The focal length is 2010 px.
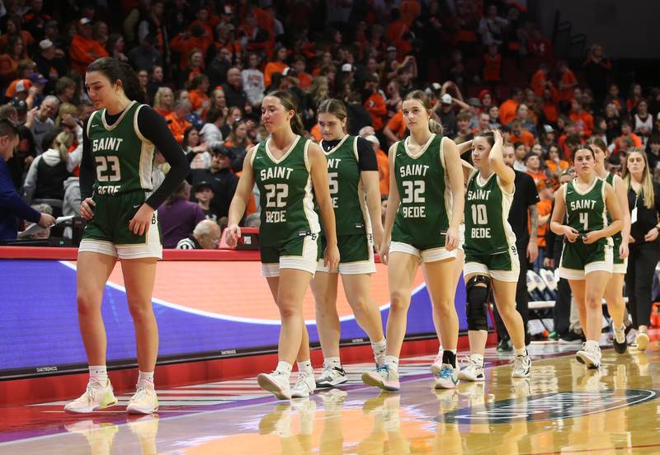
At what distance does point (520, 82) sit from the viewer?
49.1m

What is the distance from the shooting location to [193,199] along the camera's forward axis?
25.5 meters

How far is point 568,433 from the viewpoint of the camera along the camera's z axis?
9.91 m

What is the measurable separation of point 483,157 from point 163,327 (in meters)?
3.04

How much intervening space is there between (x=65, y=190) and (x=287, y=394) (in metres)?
9.53

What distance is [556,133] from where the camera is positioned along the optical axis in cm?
4375

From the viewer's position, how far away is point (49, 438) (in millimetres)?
10383

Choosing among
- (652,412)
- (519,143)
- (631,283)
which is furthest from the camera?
(519,143)

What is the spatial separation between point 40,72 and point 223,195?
5132mm

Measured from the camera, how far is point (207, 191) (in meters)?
23.4

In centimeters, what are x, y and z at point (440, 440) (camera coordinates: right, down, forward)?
(53, 103, 965)

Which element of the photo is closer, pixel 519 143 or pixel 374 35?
pixel 519 143

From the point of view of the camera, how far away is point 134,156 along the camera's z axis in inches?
488

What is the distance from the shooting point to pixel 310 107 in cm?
3225

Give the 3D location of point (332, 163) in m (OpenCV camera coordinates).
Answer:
(0.02, -0.50, 15.59)

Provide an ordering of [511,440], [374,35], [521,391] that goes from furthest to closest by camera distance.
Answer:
[374,35], [521,391], [511,440]

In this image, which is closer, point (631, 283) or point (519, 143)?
point (631, 283)

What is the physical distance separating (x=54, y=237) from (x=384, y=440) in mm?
6588

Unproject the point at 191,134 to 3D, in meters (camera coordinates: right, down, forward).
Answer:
(-1.87, -1.26, 27.16)

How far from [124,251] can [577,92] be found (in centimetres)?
3545

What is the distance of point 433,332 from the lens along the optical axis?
76.6ft

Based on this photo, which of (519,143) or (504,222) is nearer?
(504,222)

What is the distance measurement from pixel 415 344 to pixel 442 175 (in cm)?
785
